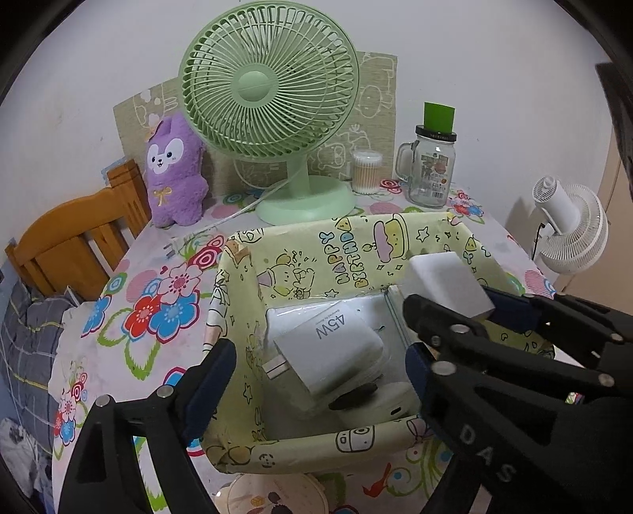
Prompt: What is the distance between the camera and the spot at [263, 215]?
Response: Estimated at 0.384 m.

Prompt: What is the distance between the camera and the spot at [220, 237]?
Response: Estimated at 0.357 m.

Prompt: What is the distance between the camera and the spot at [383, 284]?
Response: Estimated at 0.229 m.

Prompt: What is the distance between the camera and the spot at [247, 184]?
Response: Estimated at 0.431 m.

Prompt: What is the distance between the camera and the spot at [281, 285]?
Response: Estimated at 0.213 m.

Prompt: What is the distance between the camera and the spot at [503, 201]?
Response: Estimated at 0.551 m.

